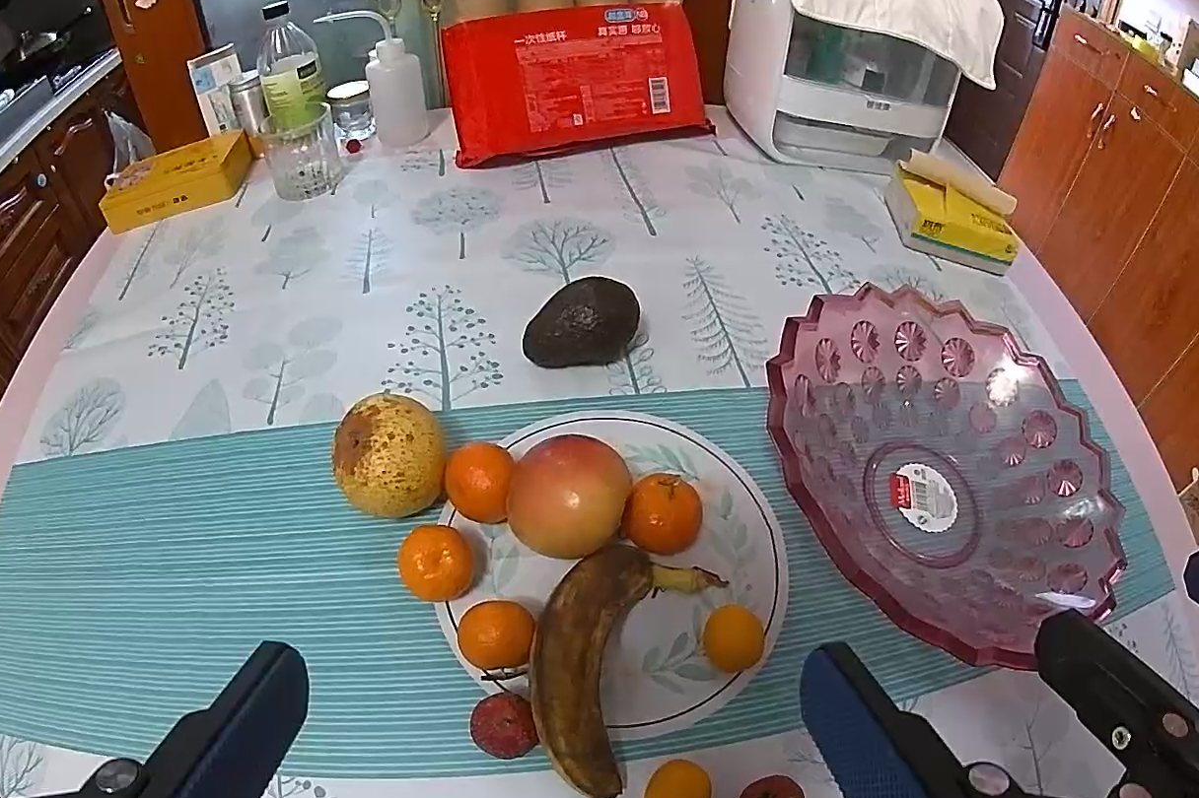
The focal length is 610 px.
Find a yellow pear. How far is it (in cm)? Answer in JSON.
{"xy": [390, 453], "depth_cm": 31.4}
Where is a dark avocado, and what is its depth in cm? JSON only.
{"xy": [588, 324], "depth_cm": 38.3}
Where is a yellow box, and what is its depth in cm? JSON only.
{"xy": [204, 172], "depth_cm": 53.6}
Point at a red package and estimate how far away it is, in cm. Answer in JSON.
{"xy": [577, 75], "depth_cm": 51.2}
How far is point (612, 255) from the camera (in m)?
0.485
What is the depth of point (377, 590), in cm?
32.9
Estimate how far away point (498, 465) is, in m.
0.327
